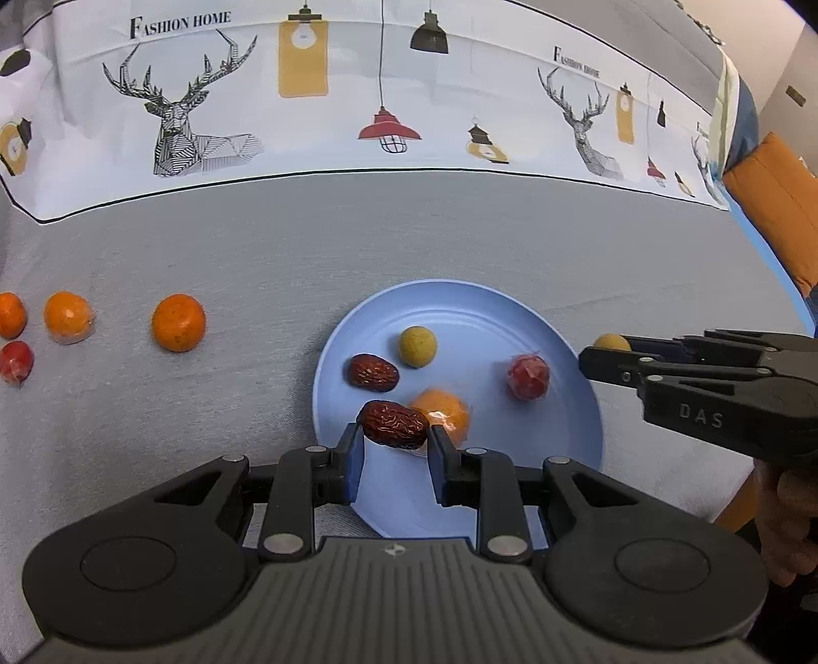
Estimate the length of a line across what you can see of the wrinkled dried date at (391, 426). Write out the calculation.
Actual size ≈ 1.9 cm
Edges: (386, 445), (398, 403)
Apparent size = √((398 − 386)² + (445 − 403)²) = 44 px
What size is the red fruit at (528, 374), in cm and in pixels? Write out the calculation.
Actual size ≈ 3.2 cm
Edges: (528, 354), (528, 400)
Apparent size = 400 − 354 = 46 px
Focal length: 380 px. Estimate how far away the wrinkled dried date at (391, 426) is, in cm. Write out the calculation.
Depth = focal length × actual size / apparent size = 380 × 1.9 / 44 = 16.4 cm
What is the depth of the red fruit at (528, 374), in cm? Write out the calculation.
Depth = focal length × actual size / apparent size = 380 × 3.2 / 46 = 26.4 cm
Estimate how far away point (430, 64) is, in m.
0.413
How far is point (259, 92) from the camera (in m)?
0.356
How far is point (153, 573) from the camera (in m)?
0.044
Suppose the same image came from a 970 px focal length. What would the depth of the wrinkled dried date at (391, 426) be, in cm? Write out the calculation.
Depth = focal length × actual size / apparent size = 970 × 1.9 / 44 = 41.9 cm
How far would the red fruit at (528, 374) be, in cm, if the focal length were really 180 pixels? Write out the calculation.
Depth = focal length × actual size / apparent size = 180 × 3.2 / 46 = 12.5 cm
